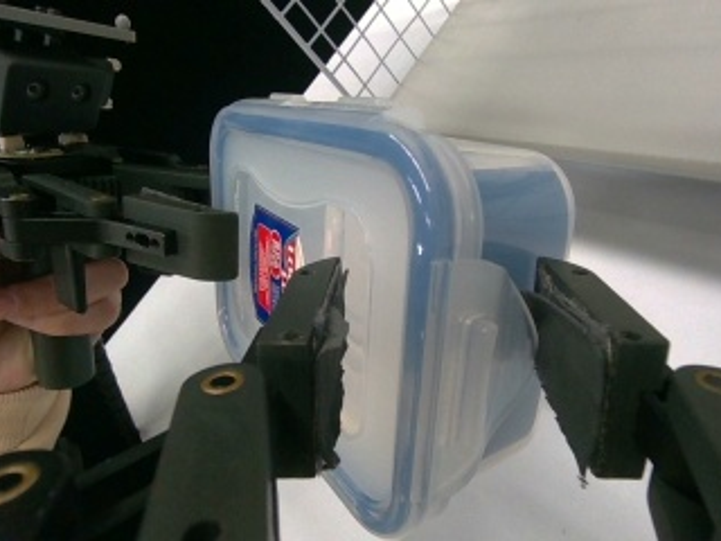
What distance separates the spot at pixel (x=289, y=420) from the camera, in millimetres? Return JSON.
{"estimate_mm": 67}
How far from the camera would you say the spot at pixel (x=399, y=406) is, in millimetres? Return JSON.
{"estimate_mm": 85}
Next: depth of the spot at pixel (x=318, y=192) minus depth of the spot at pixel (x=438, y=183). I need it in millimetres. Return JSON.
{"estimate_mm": 39}
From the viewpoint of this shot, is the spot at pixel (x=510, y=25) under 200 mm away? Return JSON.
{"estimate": false}
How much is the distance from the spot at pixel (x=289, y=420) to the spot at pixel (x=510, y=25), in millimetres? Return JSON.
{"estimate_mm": 341}
